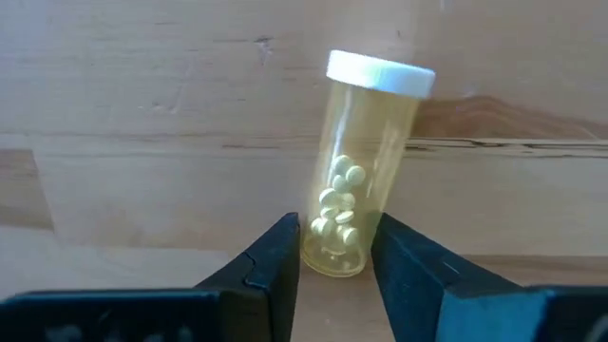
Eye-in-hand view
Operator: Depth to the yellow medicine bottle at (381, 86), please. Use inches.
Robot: 3.3 inches
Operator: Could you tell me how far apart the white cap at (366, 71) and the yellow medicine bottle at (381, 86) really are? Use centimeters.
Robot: 0.6 centimeters
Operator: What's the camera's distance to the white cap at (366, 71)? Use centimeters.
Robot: 8.3 centimeters
